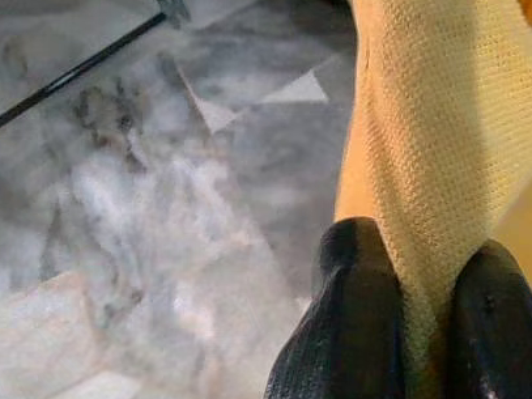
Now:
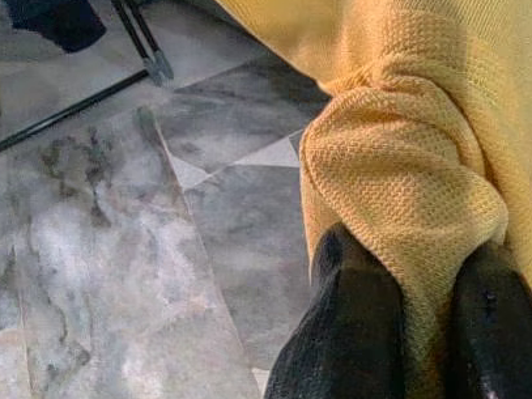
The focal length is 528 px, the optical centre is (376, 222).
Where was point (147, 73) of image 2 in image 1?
[164, 17]
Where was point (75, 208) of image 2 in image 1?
[110, 156]
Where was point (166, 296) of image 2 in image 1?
[207, 235]
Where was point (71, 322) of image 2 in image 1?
[121, 264]
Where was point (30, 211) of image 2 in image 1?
[69, 162]
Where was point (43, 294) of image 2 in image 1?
[92, 240]
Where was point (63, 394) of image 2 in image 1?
[122, 330]
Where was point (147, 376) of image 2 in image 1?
[197, 310]
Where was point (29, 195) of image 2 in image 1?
[65, 147]
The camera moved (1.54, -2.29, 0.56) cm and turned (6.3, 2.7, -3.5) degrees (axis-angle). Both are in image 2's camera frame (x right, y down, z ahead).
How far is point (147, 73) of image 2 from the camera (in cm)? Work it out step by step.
Same point in image 1: (164, 17)
Lens distortion: small
Corrected for the turn = (164, 17) rotated by (-6.3, -2.7, 3.5) degrees = (154, 65)
Shift in y = 65 − 73 = -8 px, too small to triangulate
Estimated depth ≈ 122.2 cm
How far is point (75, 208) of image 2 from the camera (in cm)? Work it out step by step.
Same point in image 1: (110, 156)
Lens distortion: small
Corrected for the turn = (110, 156) rotated by (-6.3, -2.7, 3.5) degrees = (84, 196)
Shift in y = 196 − 208 = -12 px
Pixels from centre = 196 − 222 = -26 px
Depth = (focal length × move down − pixels from centre × move ahead) ÷ shift = (528 × (-2.29) − (-26) × 0.56) ÷ (-12) = (-1209.12 − (-14.56)) ÷ (-12) = -1194.56 ÷ (-12) = 99.5 cm
